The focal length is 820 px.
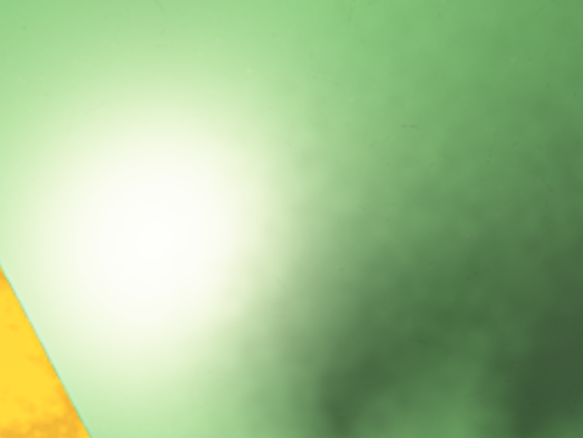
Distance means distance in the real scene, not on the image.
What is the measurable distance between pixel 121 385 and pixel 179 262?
2.7 cm

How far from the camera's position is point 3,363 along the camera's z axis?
22.1cm

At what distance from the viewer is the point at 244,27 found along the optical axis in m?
0.14

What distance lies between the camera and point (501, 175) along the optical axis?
145mm

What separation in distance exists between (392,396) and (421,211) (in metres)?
0.04

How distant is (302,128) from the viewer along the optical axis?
146 millimetres

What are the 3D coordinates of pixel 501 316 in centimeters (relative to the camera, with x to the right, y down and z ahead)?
(4.0, 1.8, 15.1)

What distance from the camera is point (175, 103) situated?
0.15 metres

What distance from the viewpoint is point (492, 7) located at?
0.14m

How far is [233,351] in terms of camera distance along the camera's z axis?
15.7 cm

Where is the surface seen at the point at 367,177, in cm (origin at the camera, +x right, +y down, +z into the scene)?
(1.4, -0.7, 14.7)

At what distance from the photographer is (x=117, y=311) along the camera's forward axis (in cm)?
15.7

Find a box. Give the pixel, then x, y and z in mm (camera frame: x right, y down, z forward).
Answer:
[358,220], at (12, 0, 149)
